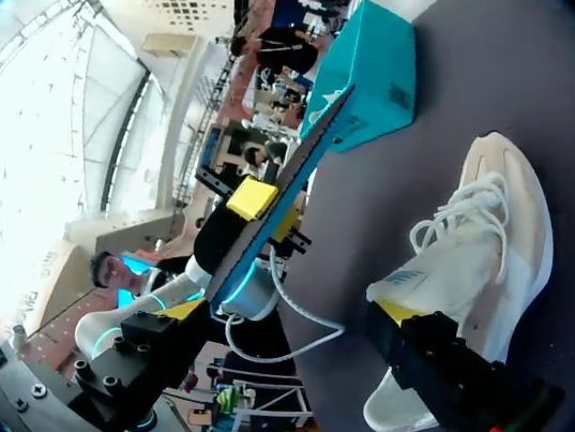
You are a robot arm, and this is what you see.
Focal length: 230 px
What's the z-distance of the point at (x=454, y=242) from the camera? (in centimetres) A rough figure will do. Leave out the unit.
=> 12
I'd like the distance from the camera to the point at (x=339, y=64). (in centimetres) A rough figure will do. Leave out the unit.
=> 61
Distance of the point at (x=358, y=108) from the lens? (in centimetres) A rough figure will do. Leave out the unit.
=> 37
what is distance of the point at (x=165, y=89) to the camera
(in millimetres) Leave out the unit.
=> 6229
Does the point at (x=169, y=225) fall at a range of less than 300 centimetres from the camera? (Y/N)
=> N
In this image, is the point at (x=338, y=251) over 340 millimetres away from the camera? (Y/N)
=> Y
